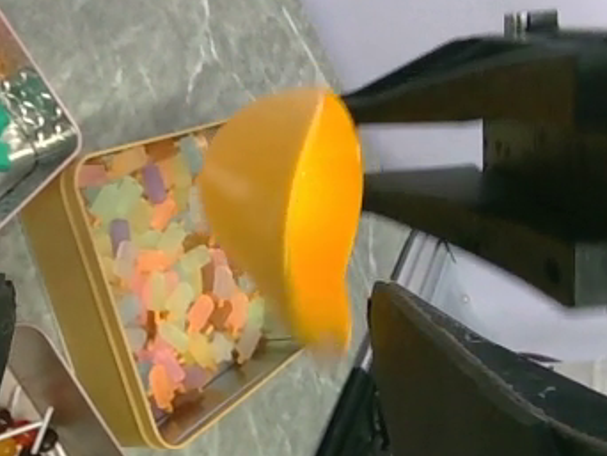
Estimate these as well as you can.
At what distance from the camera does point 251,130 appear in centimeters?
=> 19.6 cm
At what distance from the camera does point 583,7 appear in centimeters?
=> 69.4 cm
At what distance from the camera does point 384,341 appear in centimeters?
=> 14.0 cm
